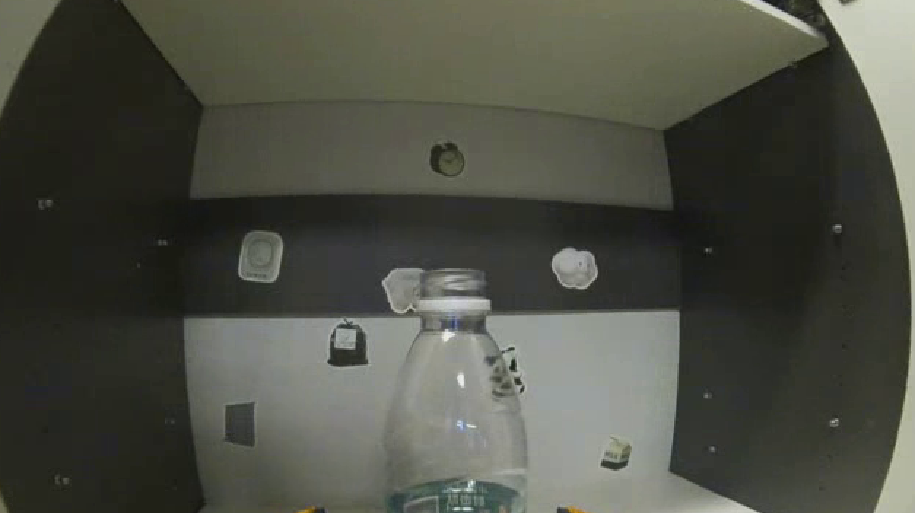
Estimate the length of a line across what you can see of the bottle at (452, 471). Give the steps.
True size ≈ 5.7 cm
Edges: (385, 474), (527, 468)
Apparent size = √((527 − 385)² + (474 − 468)²) = 142 px
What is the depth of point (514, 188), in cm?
43.1
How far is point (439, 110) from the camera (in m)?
0.416
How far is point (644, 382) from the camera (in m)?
0.459
